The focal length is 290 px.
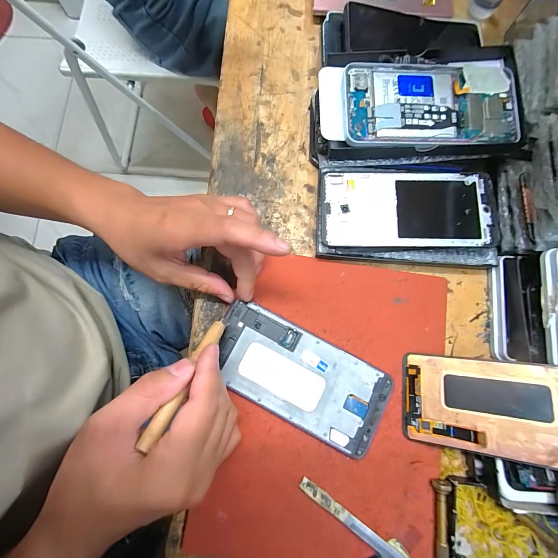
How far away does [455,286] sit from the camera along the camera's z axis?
28.2cm

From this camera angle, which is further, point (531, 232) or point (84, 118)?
point (84, 118)

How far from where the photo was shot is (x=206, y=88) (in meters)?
0.879

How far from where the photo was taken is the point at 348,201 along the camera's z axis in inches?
10.76

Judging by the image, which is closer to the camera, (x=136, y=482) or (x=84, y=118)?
(x=136, y=482)

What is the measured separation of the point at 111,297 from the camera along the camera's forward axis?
371 mm

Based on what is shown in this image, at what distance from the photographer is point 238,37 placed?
33.5cm

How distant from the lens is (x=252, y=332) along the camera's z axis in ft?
0.844

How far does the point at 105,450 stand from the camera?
0.168 metres

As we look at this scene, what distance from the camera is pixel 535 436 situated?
20.9 cm

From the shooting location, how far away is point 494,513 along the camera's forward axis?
9.09 inches

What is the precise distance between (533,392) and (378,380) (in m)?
0.108

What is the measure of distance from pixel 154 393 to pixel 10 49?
1.555 meters

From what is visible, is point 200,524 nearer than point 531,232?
Yes

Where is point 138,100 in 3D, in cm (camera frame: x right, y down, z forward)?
(-32.8, -41.8, 68.5)

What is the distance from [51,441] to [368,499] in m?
0.263

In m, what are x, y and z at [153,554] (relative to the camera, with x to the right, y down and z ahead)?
(-0.273, 0.597, 0.636)

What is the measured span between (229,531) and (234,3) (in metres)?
0.533

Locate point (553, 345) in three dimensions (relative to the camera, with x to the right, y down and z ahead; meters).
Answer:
(0.211, 0.051, 0.225)

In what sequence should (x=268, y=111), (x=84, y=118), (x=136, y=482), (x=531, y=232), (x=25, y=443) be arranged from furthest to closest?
(x=84, y=118)
(x=268, y=111)
(x=531, y=232)
(x=25, y=443)
(x=136, y=482)

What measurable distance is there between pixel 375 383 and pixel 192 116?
3.865ft

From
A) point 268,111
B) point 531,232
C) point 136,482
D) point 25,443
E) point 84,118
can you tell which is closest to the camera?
point 136,482

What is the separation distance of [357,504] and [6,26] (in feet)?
5.700
